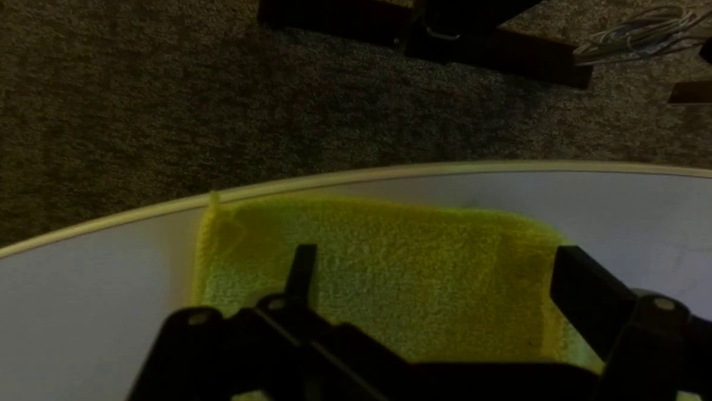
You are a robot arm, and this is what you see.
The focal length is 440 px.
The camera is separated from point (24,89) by 91.2 cm.
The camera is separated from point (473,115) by 94.8 cm.
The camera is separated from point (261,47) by 91.3 cm.
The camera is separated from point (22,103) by 91.7 cm.
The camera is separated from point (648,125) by 95.8 cm.
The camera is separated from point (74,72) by 90.9 cm.
